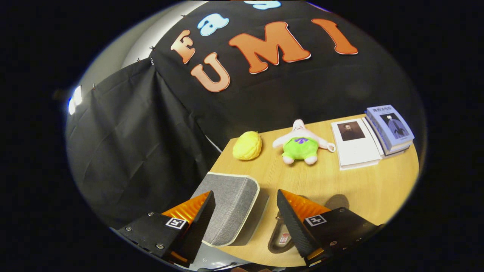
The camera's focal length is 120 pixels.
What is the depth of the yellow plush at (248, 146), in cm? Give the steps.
Real span ≈ 14.8 cm
Edges: (233, 146), (262, 146)
Apparent span = 262 − 233 = 29 px
Distance from the camera = focal length × real span ÷ apparent span = 120 × 14.8 ÷ 29 = 61.2 cm
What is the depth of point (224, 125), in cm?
103.1
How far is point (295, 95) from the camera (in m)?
0.62
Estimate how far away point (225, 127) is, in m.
1.04
